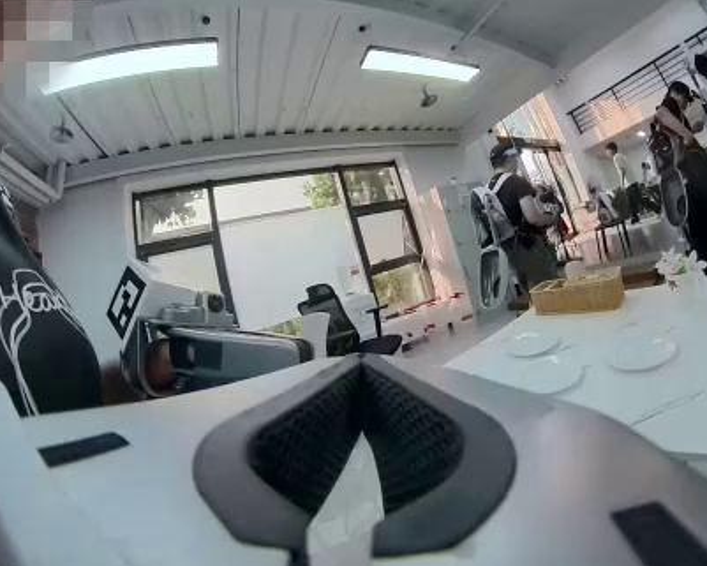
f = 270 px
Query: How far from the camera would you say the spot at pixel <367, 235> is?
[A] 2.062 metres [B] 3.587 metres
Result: B
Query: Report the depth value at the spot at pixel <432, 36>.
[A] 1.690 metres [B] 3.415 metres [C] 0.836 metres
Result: A
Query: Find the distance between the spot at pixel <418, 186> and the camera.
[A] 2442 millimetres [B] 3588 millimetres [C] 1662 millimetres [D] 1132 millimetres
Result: B
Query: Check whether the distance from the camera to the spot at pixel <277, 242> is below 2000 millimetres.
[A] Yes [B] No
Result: B
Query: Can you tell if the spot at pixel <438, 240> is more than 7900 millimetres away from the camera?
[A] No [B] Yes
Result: A
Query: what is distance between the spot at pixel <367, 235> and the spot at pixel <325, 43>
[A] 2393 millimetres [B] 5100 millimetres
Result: A
